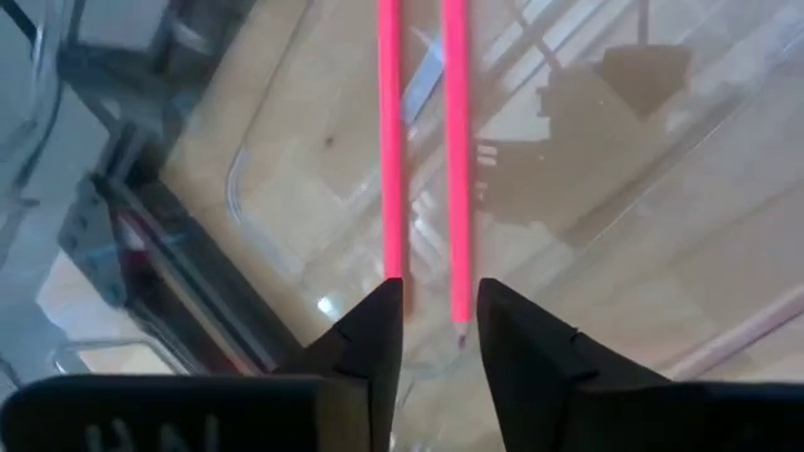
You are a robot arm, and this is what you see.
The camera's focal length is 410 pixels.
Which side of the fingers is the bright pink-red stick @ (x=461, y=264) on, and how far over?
For the fingers to line up with the bright pink-red stick @ (x=461, y=264), the hand should shift 14 mm right.

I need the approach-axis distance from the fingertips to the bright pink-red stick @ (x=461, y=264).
Depth-wise, along the approach, the bright pink-red stick @ (x=461, y=264) lies in front of the fingers by 65 mm.

